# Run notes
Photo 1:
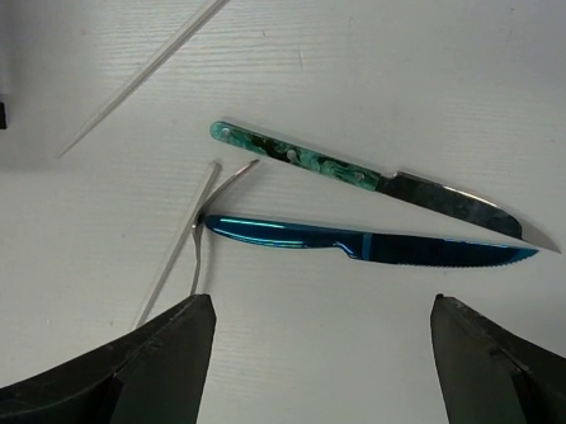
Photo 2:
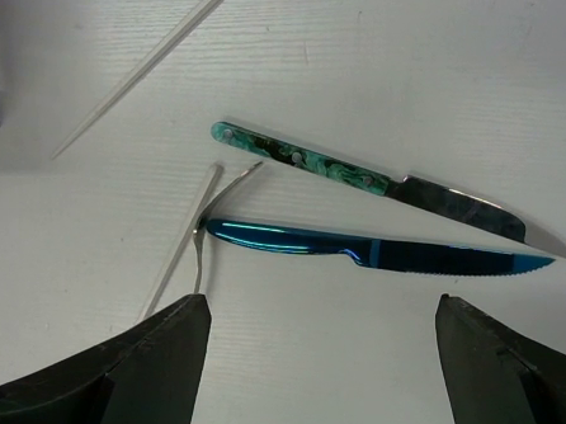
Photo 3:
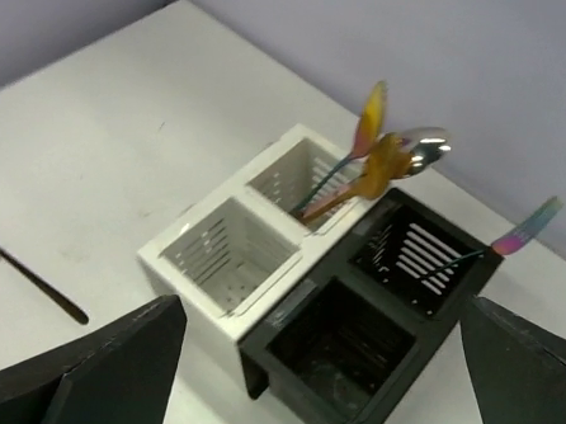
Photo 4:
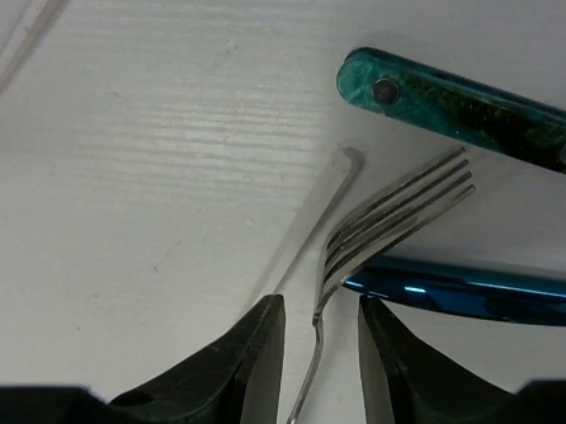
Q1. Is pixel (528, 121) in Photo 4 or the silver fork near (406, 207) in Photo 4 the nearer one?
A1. Pixel (528, 121) in Photo 4

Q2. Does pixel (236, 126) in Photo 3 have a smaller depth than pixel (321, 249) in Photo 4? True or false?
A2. False

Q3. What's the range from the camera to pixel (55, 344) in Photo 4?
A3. ~0.233 m

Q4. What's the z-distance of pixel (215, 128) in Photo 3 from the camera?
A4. ~0.633 m

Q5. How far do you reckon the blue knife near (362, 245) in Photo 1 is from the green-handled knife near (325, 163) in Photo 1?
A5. ~0.059 m

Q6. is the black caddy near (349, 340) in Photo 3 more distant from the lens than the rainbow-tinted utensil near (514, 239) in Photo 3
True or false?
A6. True

